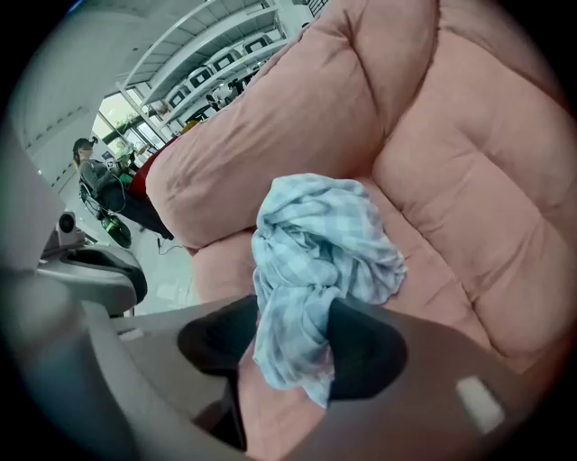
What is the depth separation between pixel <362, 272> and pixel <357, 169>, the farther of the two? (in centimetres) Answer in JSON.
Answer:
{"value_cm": 8.1}
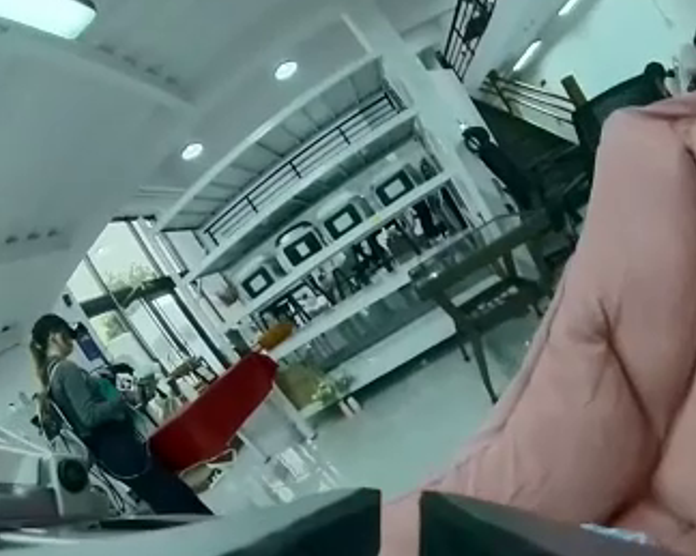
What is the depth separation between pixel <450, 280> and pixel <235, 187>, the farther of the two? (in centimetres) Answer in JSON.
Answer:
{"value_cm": 133.6}
